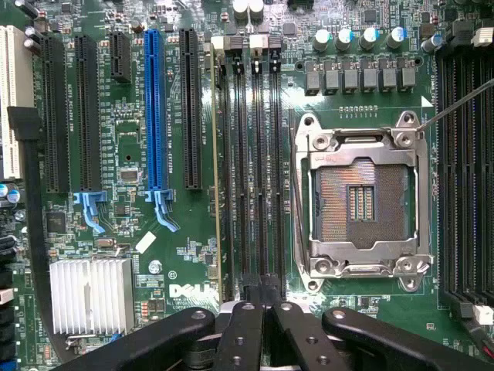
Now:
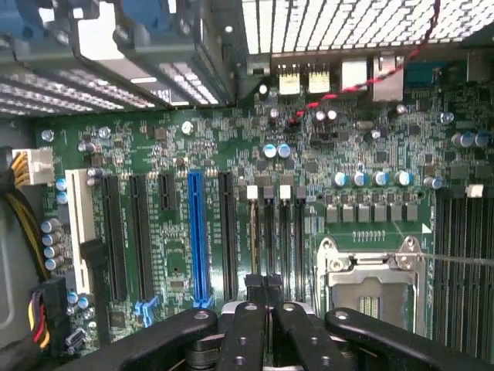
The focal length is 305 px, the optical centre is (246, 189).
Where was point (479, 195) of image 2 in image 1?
[489, 40]
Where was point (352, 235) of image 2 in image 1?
[338, 110]
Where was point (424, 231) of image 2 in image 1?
[423, 105]
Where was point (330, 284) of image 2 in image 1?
[313, 167]
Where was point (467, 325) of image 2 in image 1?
[481, 220]
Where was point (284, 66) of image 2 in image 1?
out of view
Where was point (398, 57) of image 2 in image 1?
out of view
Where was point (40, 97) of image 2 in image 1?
out of view
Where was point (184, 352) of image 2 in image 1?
on the gripper
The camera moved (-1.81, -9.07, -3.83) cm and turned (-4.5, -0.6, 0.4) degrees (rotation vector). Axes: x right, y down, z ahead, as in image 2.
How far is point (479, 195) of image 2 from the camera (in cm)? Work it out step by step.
Match in image 1: (489, 40)
Lens distortion: small
Corrected for the turn = (489, 40) rotated by (4.5, 0.6, -0.4) degrees = (504, 6)
Shift in y = 6 - 195 = -189 px
Pixels from centre = 6 - 189 = -183 px
Depth = (focal length * move down - pixels from centre * move ahead) / shift = (305 * (-9.07) - (-183) * (-3.83)) / (-189) = (-2766.35 - 700.89) / (-189) = -3467.24 / (-189) = 18.3 cm
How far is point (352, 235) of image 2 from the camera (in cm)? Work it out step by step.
Match in image 1: (338, 110)
Lens distortion: small
Corrected for the turn = (338, 110) rotated by (4.5, 0.6, -0.4) degrees = (343, 83)
Shift in y = 83 - 235 = -152 px
Pixels from centre = 83 - 189 = -106 px
Depth = (focal length * move down - pixels from centre * move ahead) / shift = (305 * (-9.07) - (-106) * (-3.83)) / (-152) = (-2766.35 - 405.98) / (-152) = -3172.33 / (-152) = 20.9 cm
